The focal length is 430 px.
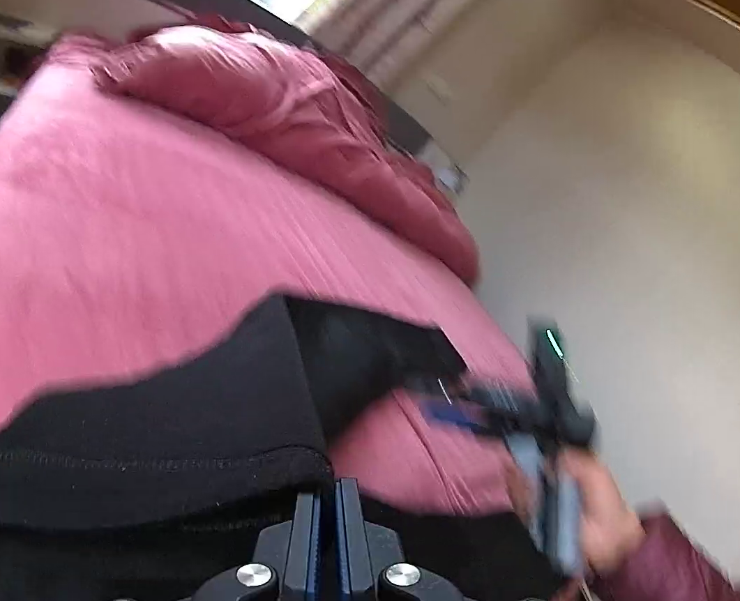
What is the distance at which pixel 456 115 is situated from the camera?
2.360 meters

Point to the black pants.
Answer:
(141, 445)

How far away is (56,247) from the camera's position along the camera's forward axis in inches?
13.59

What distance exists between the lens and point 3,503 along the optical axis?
0.494 feet

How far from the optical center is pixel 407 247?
1397mm

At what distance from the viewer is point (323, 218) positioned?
1.002m

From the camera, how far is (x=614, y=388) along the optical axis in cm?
164.6

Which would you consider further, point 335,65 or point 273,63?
point 335,65

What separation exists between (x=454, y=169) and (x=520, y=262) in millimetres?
727

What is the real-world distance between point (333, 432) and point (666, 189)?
7.118ft

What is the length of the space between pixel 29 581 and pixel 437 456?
0.494 m

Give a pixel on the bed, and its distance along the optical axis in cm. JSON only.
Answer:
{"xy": [113, 222], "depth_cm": 43.8}

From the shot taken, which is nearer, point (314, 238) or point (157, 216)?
point (157, 216)

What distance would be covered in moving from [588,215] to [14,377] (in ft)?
7.589

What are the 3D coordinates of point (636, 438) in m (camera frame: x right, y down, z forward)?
(1.174, 0.535, 1.512)

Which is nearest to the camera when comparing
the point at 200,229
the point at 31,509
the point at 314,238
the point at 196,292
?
the point at 31,509

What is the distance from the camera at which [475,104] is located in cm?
236.3

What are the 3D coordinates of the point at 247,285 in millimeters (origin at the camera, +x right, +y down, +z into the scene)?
(-157, -22, 537)

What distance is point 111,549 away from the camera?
0.543 feet
